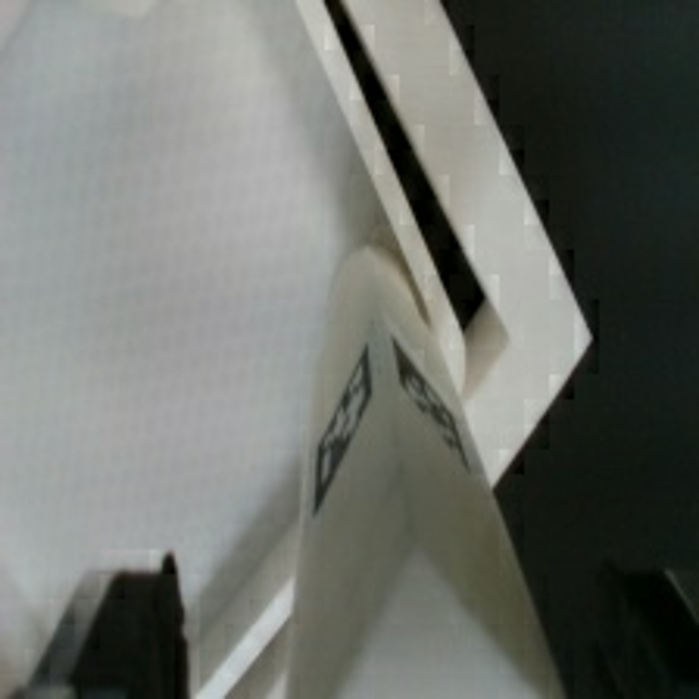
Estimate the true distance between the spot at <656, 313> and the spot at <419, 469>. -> My estimate is 16.6 cm.
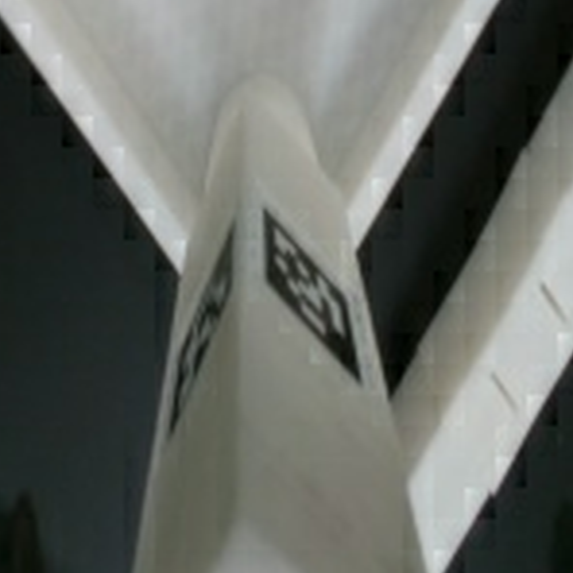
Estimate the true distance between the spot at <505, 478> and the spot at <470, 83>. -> My estimate is 8.3 cm.
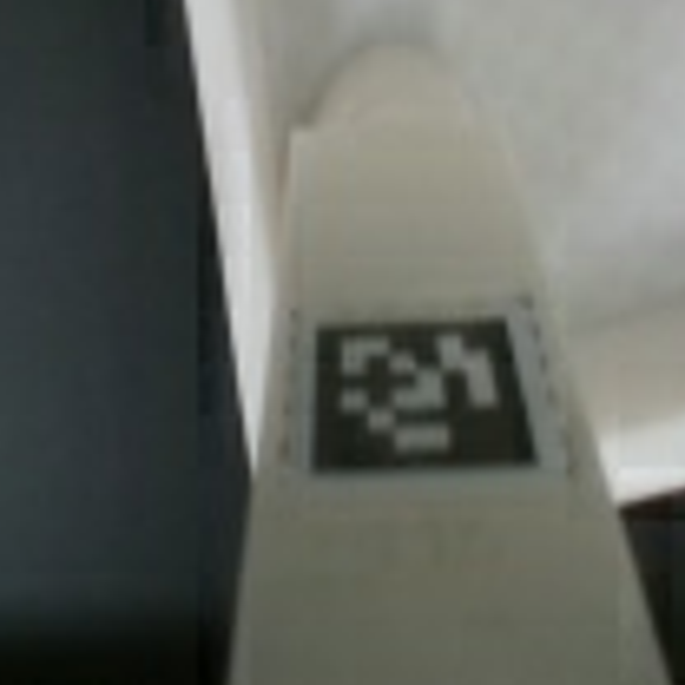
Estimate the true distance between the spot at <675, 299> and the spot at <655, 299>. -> My estimate is 0.3 cm.
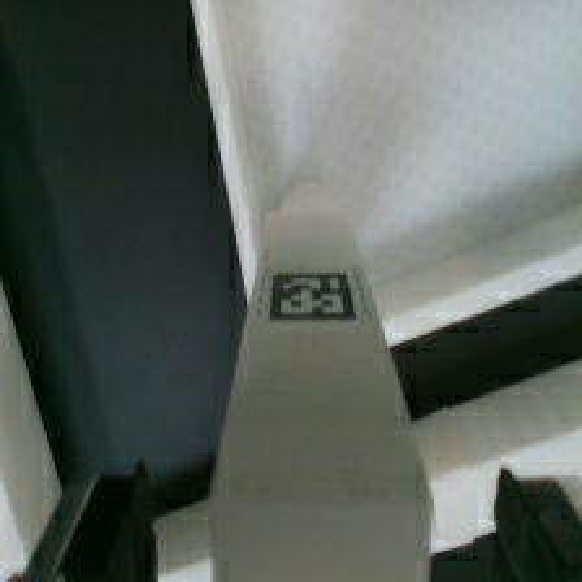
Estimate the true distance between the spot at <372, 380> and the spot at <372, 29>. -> My estimate is 11.7 cm.
